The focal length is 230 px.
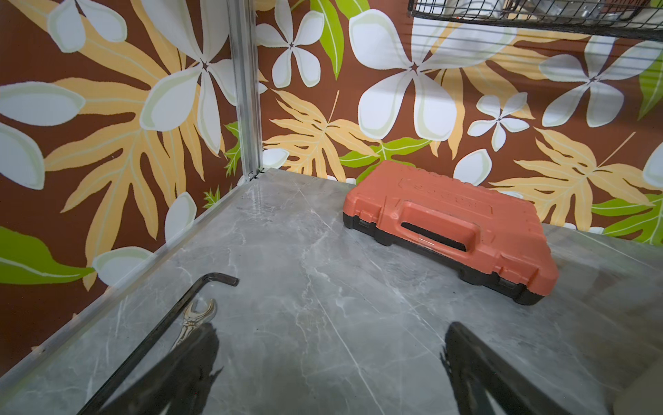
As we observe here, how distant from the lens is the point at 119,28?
0.821 feet

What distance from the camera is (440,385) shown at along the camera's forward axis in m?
0.21

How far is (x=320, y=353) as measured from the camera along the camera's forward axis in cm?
21.9

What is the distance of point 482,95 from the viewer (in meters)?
0.41

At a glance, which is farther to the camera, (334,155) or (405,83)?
(334,155)

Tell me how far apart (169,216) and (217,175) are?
0.397 ft

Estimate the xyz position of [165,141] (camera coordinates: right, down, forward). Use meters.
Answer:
(-0.235, -0.085, 0.334)

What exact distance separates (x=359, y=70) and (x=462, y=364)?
0.46 meters

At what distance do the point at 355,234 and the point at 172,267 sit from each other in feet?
0.81

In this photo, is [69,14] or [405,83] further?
[405,83]

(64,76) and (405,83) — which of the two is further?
(405,83)

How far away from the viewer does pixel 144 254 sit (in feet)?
1.09

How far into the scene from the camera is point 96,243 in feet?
0.88

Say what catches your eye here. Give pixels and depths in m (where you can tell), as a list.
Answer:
- small wrench [195, 318]
- orange toolcase [451, 230]: 0.319 m
- black hex key [158, 330]: 0.218 m

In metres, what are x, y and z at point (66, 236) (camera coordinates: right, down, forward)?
(-0.272, 0.030, 0.239)

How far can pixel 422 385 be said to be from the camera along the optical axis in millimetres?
204

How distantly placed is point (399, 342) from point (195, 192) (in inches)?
15.18

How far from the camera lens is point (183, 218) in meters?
0.40
